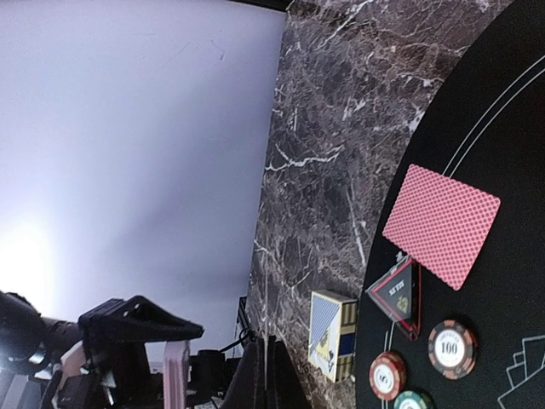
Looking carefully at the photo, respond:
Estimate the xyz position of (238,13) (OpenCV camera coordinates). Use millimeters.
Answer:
(-56, -413, 535)

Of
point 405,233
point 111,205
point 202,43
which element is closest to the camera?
point 405,233

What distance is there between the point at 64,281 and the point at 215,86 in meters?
0.585

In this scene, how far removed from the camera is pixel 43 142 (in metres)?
0.495

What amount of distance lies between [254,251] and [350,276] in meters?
0.364

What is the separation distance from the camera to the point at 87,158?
0.535 m

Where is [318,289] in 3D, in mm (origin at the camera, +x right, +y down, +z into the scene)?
(68, 107, 355)

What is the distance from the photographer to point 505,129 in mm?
130

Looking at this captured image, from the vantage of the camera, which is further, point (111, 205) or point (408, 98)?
point (111, 205)

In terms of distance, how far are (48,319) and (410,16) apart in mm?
463

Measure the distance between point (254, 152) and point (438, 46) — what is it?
0.482 metres

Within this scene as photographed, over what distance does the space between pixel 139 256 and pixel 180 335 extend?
471 millimetres

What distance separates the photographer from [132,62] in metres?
0.510

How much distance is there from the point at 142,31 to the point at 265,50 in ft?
0.878

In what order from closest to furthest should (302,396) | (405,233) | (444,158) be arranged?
(302,396) → (444,158) → (405,233)

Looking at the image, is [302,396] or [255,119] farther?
[255,119]

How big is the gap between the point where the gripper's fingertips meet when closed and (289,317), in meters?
0.365

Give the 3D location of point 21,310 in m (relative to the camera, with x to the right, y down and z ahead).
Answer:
(-0.213, 0.093, 0.183)

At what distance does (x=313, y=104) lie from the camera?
0.392m

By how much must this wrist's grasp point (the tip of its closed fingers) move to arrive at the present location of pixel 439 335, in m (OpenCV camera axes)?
(0.120, 0.038, 0.068)

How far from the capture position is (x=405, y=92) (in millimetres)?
219

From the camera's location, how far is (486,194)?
14.4 centimetres

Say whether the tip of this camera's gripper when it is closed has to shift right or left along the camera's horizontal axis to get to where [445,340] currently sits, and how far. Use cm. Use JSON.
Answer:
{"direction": "right", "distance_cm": 12.2}

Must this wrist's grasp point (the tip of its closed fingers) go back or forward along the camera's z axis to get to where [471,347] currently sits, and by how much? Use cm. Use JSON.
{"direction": "forward", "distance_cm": 4.2}

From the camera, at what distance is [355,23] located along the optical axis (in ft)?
0.940

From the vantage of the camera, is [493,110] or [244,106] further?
[244,106]

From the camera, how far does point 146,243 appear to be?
0.621 m
